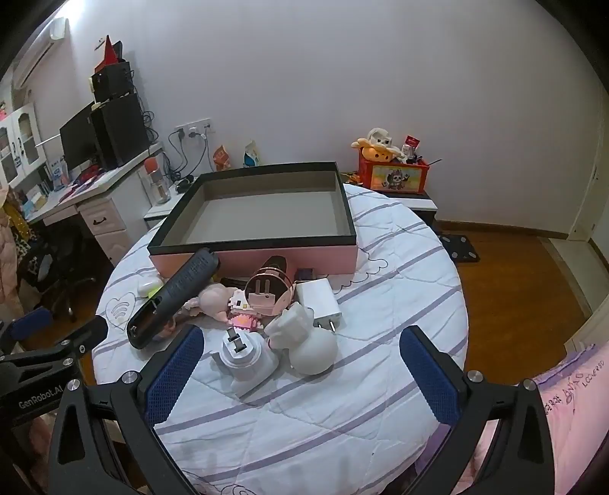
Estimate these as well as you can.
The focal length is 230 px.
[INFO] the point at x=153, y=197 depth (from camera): 1071 mm
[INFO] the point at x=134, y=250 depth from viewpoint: 372 mm
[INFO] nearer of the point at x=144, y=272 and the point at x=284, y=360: the point at x=284, y=360
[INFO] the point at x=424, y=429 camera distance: 151 mm
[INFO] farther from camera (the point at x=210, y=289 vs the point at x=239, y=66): the point at x=239, y=66
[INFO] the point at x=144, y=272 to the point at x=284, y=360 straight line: 270 mm
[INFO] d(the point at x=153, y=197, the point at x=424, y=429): 1394 mm
